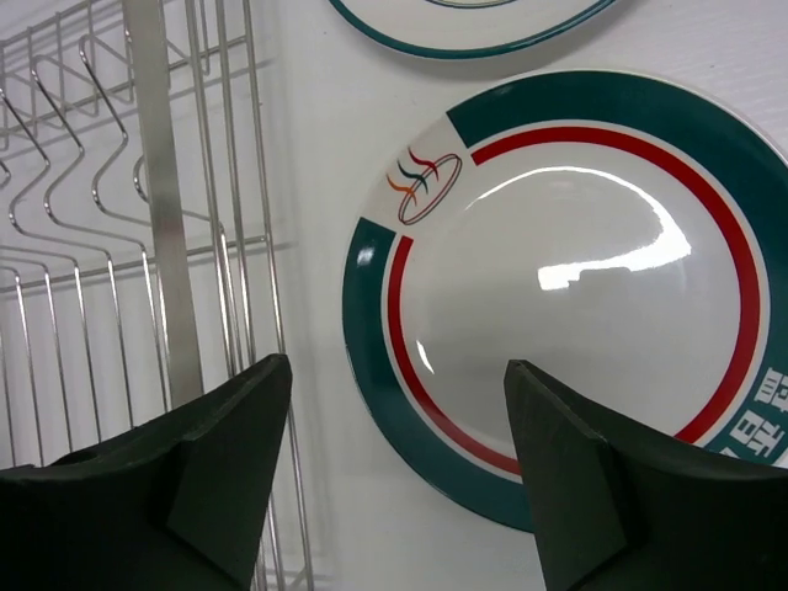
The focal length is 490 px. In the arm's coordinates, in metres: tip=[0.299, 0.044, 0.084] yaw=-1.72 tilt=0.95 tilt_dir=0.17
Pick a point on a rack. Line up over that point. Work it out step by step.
Rack: at (118, 237)
Spot straight below the gripper: (474, 349)
Offset right in the image ≈ -0.233 m
Offset up in the image ≈ 0.069 m
Image right, in the arm's axes = (cos(yaw), sin(yaw)) = (cos(-1.72), sin(-1.72)) = (-0.149, -0.989)
Image up, in the arm's axes = (-sin(yaw), cos(yaw)) = (0.989, -0.149)
Move = offset right * image right + offset up * image up = -0.233 * (-0.149, -0.989) + 0.069 * (0.989, -0.149) = (0.103, 0.220) m
Goal = tip + move = (0.299, 0.044) + (0.103, 0.220) = (0.402, 0.264) m
Distance to move = sqrt(0.103^2 + 0.220^2) = 0.243 m
Lined up before moving (within 0.02 m)? 0.243 >= 0.02, so no
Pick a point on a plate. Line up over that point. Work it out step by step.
Plate: at (581, 224)
Spot straight below the gripper: (474, 349)
Offset right in the image ≈ 0.050 m
Offset up in the image ≈ 0.057 m
Image right, in the arm's axes = (cos(yaw), sin(yaw)) = (cos(-1.72), sin(-1.72)) = (-0.149, -0.989)
Image up, in the arm's axes = (-sin(yaw), cos(yaw)) = (0.989, -0.149)
Move = offset right * image right + offset up * image up = 0.050 * (-0.149, -0.989) + 0.057 * (0.989, -0.149) = (0.049, -0.058) m
Goal = tip + move = (0.299, 0.044) + (0.049, -0.058) = (0.348, -0.014) m
Distance to move = sqrt(0.049^2 + (-0.058)^2) = 0.076 m
Lined up before moving (within 0.02 m)? 0.076 >= 0.02, so no
